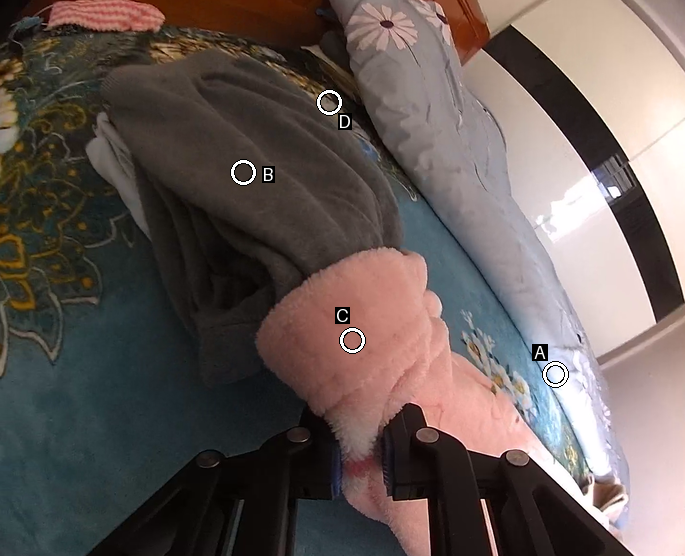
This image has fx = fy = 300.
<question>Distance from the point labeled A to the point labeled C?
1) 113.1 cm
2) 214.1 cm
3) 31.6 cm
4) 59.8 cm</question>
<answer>4</answer>
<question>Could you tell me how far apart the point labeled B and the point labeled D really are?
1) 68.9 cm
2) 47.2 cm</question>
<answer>2</answer>
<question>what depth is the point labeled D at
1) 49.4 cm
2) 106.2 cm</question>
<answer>1</answer>
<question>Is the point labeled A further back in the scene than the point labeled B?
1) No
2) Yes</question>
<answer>2</answer>
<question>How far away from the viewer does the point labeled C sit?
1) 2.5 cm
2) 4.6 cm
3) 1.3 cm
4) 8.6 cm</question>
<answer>4</answer>
